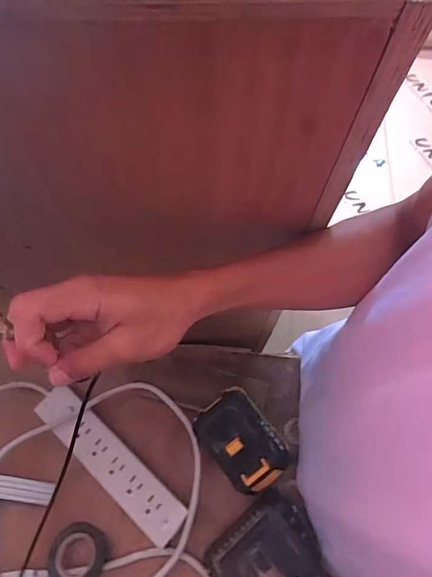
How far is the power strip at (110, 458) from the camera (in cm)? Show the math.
Endpoints: (45, 397), (177, 533)
Physical size ≈ 24.4 cm
Apparent size = √((177 - 45)² + (533 - 397)²) = 190 px
Focal length ≈ 400 px
Depth = focal length · physical size / apparent size = 400 · 24.4 / 190 = 51.4 cm
